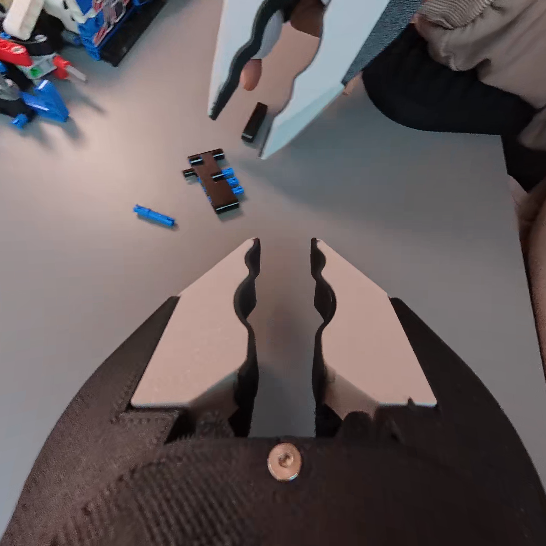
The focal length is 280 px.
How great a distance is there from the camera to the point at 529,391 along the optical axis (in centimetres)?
17.8

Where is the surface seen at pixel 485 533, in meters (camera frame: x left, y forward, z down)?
(-0.032, 0.042, 0.039)

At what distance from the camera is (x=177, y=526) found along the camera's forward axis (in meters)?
0.044

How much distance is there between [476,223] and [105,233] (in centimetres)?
27.0

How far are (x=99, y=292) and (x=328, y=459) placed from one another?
153 mm

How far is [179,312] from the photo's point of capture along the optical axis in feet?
0.295

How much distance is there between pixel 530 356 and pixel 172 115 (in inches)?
12.03

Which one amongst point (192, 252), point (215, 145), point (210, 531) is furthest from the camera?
point (215, 145)

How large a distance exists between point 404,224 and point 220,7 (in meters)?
0.264

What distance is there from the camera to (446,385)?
6.6 centimetres

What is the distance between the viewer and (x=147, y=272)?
167 millimetres

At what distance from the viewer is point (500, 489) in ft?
0.161

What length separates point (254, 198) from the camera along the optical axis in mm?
196

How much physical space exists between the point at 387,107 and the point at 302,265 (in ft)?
0.572

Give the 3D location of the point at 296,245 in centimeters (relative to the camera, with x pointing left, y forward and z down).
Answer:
(-1.6, 18.9, -1.9)

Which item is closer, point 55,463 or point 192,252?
point 55,463

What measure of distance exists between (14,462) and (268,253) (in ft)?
0.506

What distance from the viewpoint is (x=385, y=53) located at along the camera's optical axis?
24.5 cm

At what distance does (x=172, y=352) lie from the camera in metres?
0.077

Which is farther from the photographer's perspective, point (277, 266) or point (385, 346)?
point (277, 266)

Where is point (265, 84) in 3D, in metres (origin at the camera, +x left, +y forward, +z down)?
(0.006, 0.236, -0.160)

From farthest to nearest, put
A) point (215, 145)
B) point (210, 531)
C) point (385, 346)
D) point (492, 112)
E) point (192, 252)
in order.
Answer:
point (492, 112), point (215, 145), point (192, 252), point (385, 346), point (210, 531)
